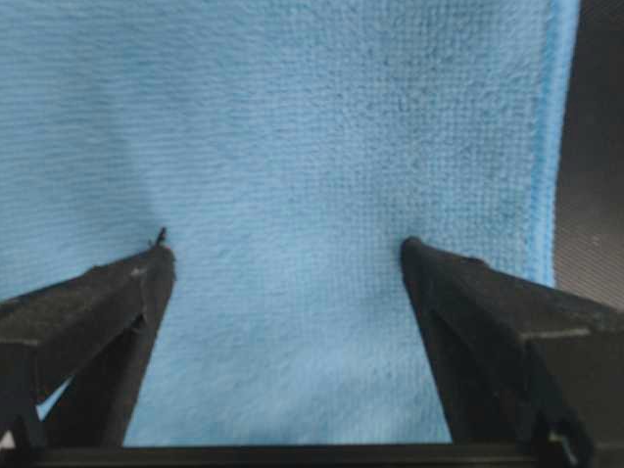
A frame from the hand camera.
**Estimate how far from the lens point (540, 267) is. Reply in plain English.**
Point (540, 267) sits about 150 mm away.

**Please tell me whether the towel at pixel (291, 117) or point (281, 416) is farther from the camera. Reply in plain English.**
Farther: point (281, 416)

**Could you estimate how much farther point (243, 276) is from the camera than point (161, 28)? Reply in plain English.**
About 21 mm further away.

**please estimate depth for point (53, 242)
Reply in plain English.**
It's 143 mm away.

**Need depth of point (193, 194) from the camera. Reply in plain English.**
Depth: 134 mm.

